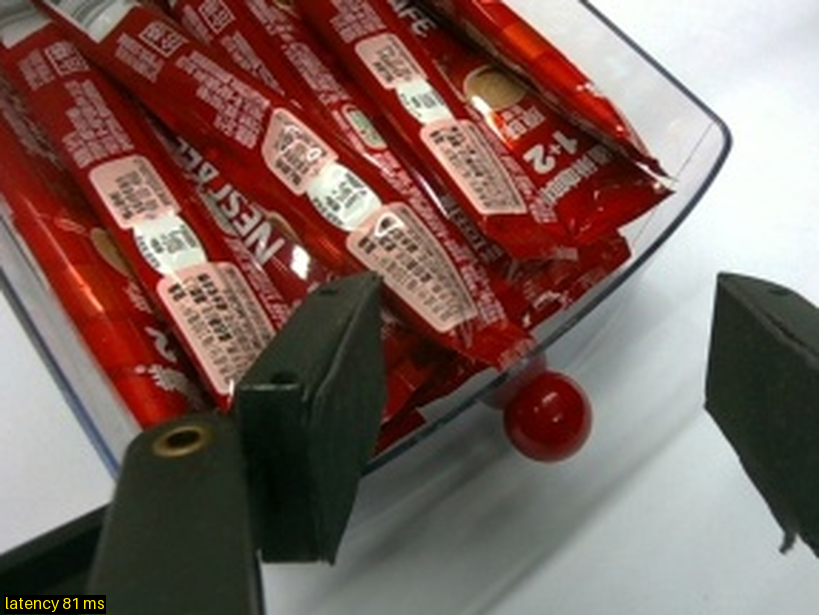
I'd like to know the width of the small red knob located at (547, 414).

Maybe 17 millimetres.

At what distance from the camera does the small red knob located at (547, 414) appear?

Depth: 115 millimetres.

